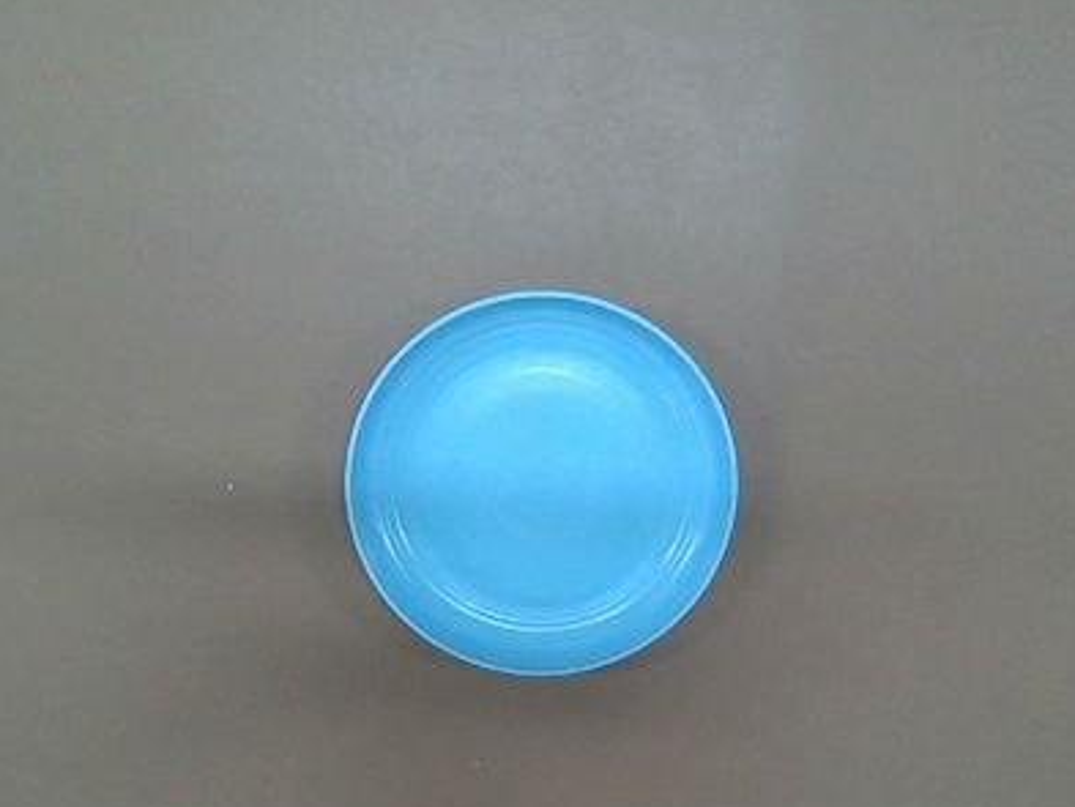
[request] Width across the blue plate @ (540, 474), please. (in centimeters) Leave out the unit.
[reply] 19.8
